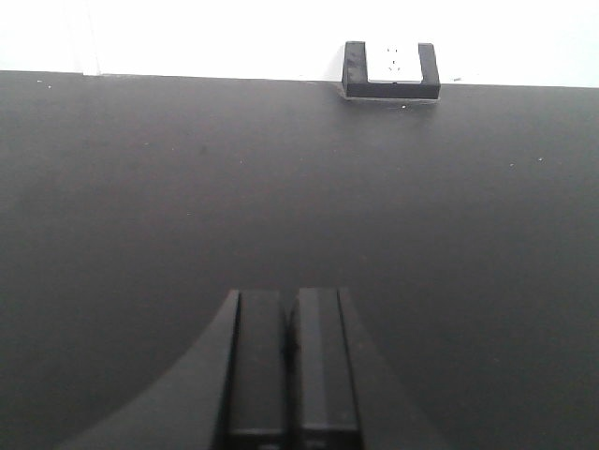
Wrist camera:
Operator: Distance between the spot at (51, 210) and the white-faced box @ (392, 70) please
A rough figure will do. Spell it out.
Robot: five hundred thirty-eight millimetres
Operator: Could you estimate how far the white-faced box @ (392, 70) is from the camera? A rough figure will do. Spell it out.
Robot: seven hundred thirty-four millimetres
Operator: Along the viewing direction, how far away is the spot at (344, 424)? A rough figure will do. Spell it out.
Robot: seventy-four millimetres
